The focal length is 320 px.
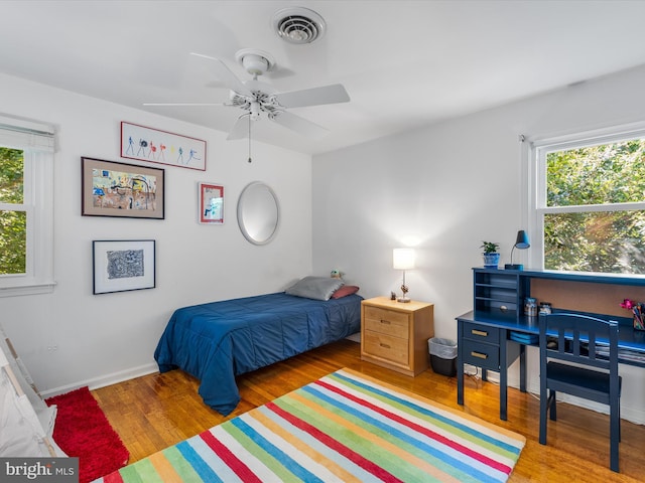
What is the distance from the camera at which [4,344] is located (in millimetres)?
2162

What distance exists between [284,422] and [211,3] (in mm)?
2602

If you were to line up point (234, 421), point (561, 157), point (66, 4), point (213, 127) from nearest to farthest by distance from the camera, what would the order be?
point (66, 4)
point (234, 421)
point (561, 157)
point (213, 127)

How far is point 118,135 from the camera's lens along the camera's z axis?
9.46ft

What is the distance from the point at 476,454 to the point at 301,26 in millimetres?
2704

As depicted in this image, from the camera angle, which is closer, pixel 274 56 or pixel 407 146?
pixel 274 56

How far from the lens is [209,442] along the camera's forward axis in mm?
2035

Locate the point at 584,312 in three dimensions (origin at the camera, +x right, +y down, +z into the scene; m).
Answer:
(2.04, 0.55, 2.47)

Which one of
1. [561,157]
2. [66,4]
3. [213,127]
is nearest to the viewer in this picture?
[66,4]

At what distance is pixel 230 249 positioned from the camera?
3732 millimetres

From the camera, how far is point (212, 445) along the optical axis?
6.57ft

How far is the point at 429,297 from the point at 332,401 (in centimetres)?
153

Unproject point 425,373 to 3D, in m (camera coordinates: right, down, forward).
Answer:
(1.00, 1.29, 3.08)

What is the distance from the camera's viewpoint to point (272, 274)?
4.18 meters

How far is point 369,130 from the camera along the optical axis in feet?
11.6

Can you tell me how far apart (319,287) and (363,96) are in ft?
7.08

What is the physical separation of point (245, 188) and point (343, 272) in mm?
1660

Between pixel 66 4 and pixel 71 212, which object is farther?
pixel 71 212

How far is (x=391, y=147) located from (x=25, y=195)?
345 centimetres

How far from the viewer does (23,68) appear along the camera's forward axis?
7.49 ft

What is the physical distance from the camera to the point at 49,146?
2.51m

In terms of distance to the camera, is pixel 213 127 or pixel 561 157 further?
pixel 213 127

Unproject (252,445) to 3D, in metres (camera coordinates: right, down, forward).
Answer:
(-0.44, 1.29, 2.01)
